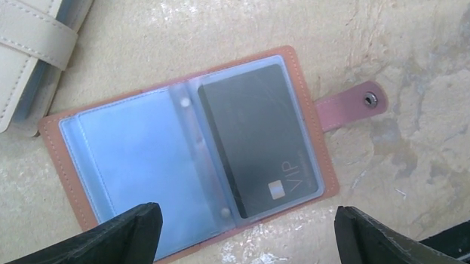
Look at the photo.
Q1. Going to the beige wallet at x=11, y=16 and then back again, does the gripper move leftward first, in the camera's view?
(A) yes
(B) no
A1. A

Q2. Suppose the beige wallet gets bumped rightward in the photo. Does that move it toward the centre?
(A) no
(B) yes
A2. B

